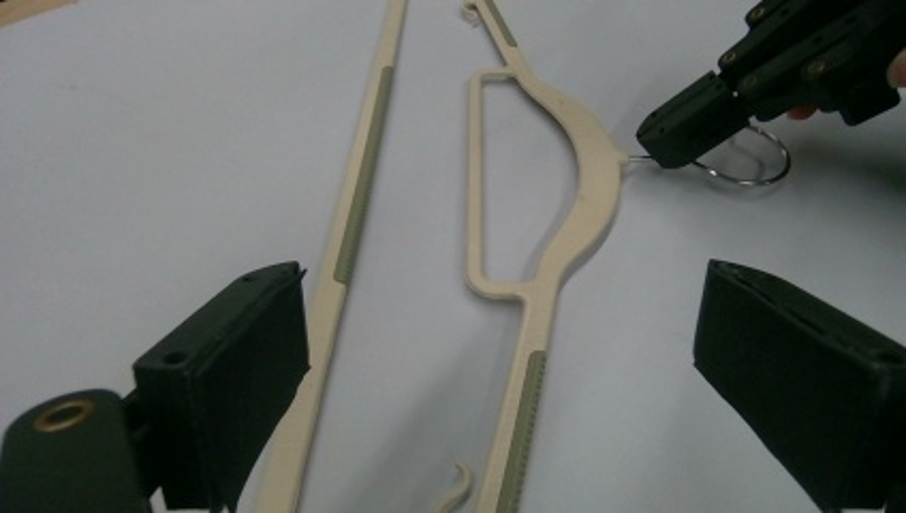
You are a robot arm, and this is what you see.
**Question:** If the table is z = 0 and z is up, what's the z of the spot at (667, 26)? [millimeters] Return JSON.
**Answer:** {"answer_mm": 0}

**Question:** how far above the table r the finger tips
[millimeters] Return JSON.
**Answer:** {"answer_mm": 58}

